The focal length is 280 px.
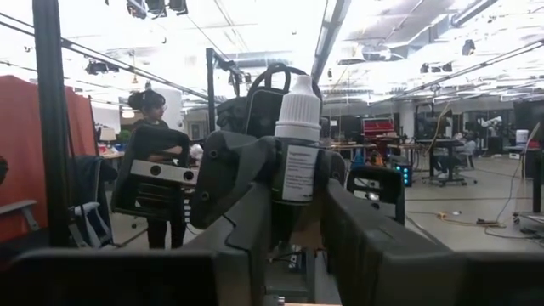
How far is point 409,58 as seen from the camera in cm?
405.0

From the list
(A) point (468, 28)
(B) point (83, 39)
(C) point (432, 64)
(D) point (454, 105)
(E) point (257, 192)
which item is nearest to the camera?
(E) point (257, 192)

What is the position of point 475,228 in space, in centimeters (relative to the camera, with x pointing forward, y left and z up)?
(282.6, -212.6, -79.9)

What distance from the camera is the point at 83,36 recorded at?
314.7 cm

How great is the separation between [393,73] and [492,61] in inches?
57.44

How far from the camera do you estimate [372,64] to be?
411.1cm

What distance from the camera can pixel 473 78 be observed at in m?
4.33

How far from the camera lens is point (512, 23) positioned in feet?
11.24

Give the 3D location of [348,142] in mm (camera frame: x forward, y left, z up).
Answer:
(3794, -1062, 125)

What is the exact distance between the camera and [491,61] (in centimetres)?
407.1

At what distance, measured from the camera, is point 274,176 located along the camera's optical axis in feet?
0.34

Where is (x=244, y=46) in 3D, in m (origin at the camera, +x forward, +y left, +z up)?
(3.631, 0.353, 1.391)

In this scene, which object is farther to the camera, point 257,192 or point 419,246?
point 257,192

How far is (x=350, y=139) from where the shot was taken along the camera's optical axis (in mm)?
3802

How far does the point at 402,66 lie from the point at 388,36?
72.5cm

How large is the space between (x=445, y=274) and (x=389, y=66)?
4680 mm

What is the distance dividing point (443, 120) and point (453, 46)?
110.2cm

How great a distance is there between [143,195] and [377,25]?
393.6 centimetres

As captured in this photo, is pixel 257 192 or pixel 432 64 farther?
pixel 432 64

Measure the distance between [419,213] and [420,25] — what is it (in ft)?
7.90

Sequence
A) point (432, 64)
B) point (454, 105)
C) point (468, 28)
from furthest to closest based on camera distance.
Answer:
point (454, 105) → point (432, 64) → point (468, 28)

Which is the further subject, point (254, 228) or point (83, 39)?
point (83, 39)

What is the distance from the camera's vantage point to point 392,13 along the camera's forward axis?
10.677 feet
